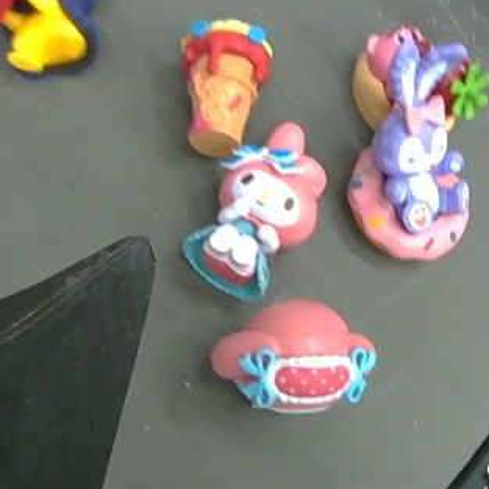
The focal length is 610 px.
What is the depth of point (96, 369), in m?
0.115
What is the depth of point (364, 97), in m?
0.315
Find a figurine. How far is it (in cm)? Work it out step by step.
Position in the image: (297, 358)
Endpoints: (256, 407), (339, 316)
Size in pixels = √((339 - 256)² + (407 - 316)²) = 123 px
Actual size ≈ 4.2 cm
Depth = focal length × actual size / size in pixels = 610 × 4.2 / 123 = 20.8 cm
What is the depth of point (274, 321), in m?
0.214
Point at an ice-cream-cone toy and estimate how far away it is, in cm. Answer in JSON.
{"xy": [227, 52], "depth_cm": 26.9}
